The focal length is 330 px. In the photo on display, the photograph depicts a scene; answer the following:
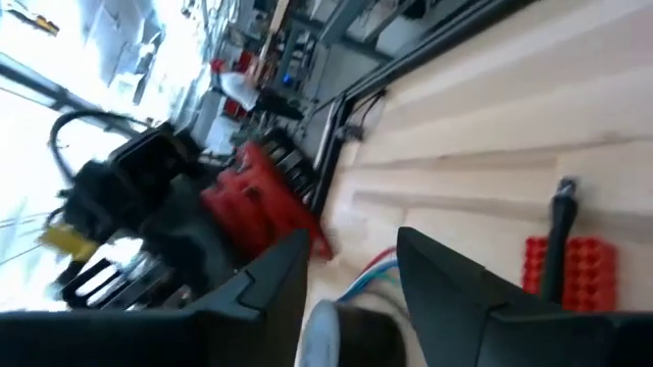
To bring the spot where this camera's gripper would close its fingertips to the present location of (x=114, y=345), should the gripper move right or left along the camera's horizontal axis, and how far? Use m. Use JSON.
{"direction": "left", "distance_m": 0.032}

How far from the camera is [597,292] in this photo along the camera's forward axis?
170 mm

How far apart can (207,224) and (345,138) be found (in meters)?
0.489

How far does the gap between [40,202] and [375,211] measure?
433.1 cm

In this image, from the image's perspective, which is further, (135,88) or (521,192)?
(135,88)

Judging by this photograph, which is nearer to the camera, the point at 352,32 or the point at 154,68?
the point at 352,32

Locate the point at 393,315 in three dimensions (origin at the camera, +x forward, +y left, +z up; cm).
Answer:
(35.3, -7.3, -14.5)

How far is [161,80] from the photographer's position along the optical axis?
441.3 centimetres

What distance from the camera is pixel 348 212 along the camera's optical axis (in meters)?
0.567

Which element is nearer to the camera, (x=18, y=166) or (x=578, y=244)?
(x=578, y=244)

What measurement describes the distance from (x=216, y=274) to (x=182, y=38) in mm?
5048

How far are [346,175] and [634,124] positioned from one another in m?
0.461

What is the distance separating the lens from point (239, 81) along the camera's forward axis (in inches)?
176.43

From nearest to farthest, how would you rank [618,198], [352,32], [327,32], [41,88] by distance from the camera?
[618,198] → [327,32] → [352,32] → [41,88]

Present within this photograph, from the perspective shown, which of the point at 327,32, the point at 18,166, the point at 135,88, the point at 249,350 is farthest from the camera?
the point at 135,88

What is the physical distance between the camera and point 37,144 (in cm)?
312.3

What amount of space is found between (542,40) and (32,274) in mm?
4796

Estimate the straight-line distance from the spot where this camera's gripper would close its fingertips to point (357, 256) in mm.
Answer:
387

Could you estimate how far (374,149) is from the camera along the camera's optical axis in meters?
0.539

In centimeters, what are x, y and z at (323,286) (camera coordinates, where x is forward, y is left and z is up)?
(56.8, 0.2, -18.3)

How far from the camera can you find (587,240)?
0.182 meters

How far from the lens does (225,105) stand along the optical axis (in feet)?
15.175

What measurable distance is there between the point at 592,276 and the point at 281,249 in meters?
0.183

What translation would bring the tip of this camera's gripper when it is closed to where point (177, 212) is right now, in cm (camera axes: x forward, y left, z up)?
(9.6, 10.3, -0.1)

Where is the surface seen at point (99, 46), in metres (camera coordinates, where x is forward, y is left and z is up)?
(3.685, 2.544, 1.516)

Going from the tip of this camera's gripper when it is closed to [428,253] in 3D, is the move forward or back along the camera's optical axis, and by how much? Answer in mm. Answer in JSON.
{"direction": "back", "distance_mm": 28}

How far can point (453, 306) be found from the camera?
6.8cm
